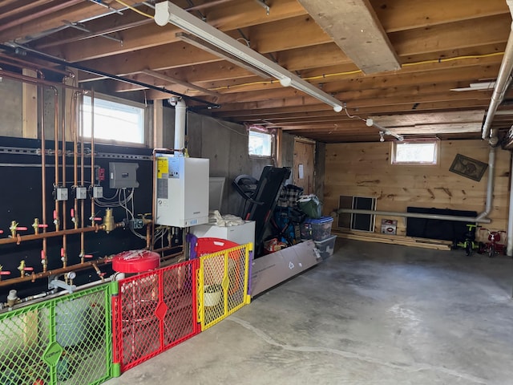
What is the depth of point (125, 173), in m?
3.40
